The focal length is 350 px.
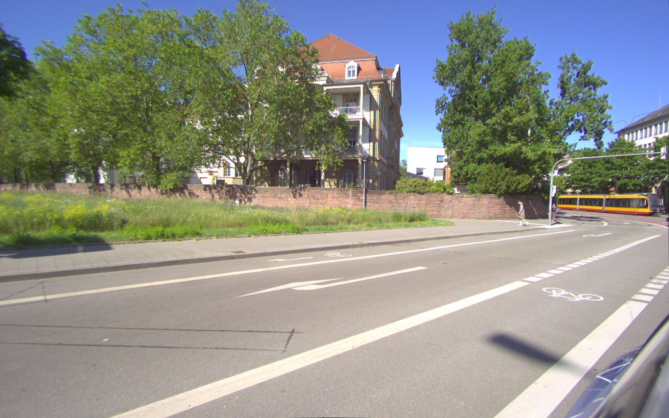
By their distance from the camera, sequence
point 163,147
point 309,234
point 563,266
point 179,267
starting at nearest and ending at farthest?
point 179,267
point 563,266
point 309,234
point 163,147

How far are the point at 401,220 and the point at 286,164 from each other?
24.3 meters

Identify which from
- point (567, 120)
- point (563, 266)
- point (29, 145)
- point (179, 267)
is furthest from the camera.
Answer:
point (29, 145)

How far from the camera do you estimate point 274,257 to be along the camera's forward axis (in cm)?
955

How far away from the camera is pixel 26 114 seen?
1333 inches

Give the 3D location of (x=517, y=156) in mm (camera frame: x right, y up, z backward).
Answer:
(16897, 4190, -31229)

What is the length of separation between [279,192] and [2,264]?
80.6ft

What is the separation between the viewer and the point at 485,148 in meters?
33.8

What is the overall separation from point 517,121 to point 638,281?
27591mm

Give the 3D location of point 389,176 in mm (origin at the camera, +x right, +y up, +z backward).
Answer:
(9010, 4230, -52792)

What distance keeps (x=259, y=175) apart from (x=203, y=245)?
36.6 metres

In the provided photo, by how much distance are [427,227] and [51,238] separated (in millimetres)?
16091

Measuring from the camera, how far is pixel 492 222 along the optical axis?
25611 millimetres

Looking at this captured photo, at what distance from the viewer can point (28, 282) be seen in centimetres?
634

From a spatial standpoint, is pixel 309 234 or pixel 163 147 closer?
pixel 309 234

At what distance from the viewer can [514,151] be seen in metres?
30.6

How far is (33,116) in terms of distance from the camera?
3548 cm

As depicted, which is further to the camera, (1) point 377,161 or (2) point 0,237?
(1) point 377,161

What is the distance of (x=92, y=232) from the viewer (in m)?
10.4

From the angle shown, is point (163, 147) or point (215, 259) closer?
point (215, 259)

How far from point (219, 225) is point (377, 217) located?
370 inches

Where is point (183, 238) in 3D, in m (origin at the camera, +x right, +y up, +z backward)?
(-4.79, -1.04, -11.30)

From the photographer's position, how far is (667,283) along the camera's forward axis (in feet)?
22.4
